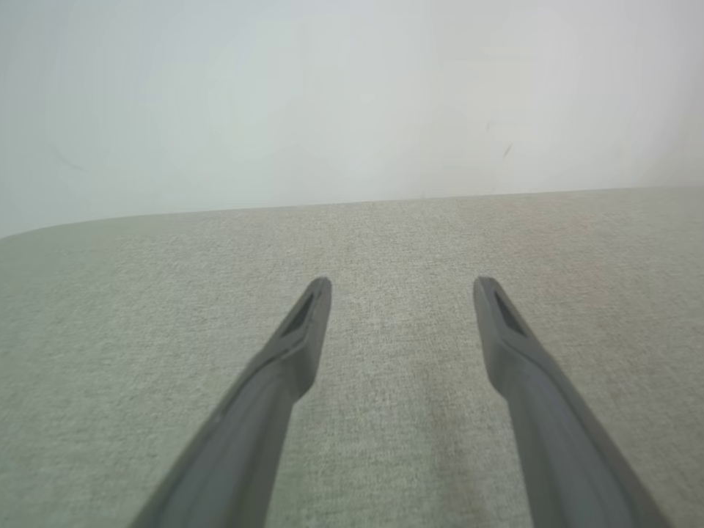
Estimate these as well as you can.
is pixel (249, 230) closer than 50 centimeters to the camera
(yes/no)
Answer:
yes
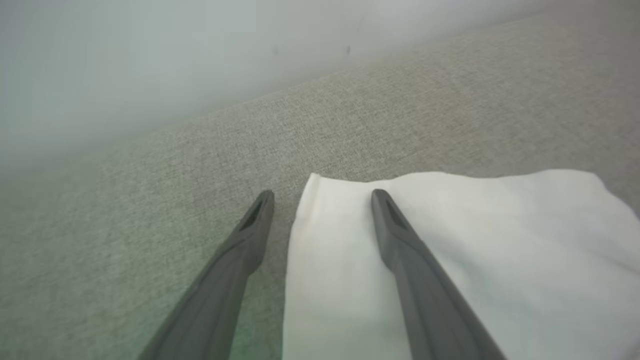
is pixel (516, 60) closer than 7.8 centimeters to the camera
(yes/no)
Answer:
no
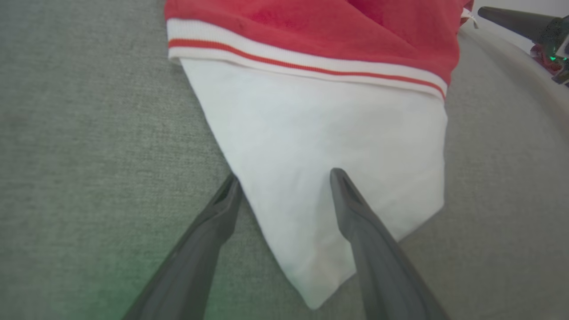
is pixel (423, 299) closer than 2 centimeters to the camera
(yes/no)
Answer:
no
